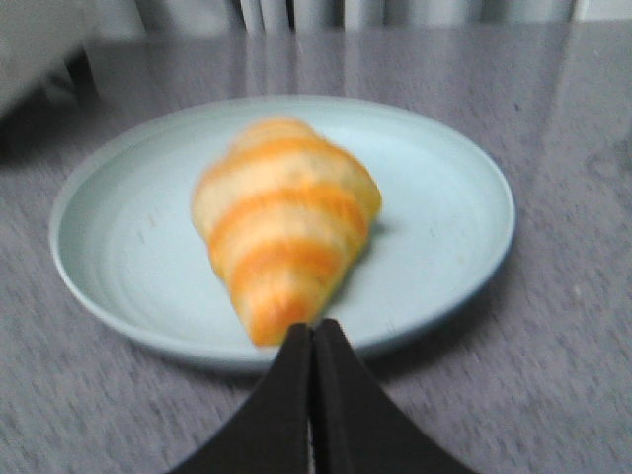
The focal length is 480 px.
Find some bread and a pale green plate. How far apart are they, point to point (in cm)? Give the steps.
Bread: at (287, 222), depth ≈ 18.4 cm
Pale green plate: at (434, 197), depth ≈ 25.2 cm
Offset across the image ≈ 7.4 cm
Depth offset = 25.2 − 18.4 = 6.8 cm
Distance = √(offset across the image² + depth offset²) = √(7.4² + 6.8²) = 10.0 cm
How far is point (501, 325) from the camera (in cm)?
18.6
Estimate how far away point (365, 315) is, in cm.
19.1
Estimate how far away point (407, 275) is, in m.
0.209
